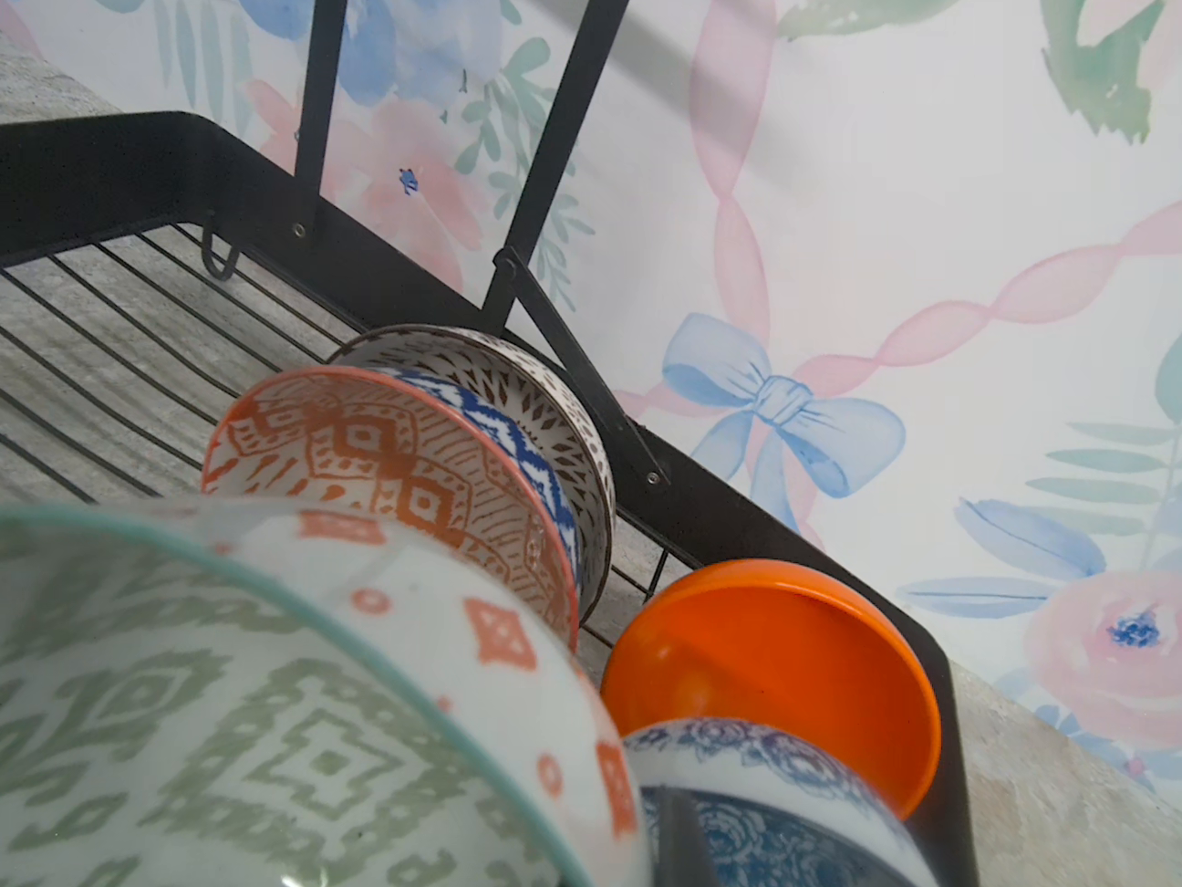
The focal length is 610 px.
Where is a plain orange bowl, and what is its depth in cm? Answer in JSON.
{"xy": [758, 641], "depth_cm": 22.0}
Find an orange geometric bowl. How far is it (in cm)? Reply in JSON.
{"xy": [338, 436], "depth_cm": 20.2}
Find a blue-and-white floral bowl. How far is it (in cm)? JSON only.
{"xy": [746, 759], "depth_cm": 14.4}
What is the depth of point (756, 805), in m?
0.134
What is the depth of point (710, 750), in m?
0.146
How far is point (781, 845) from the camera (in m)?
0.130
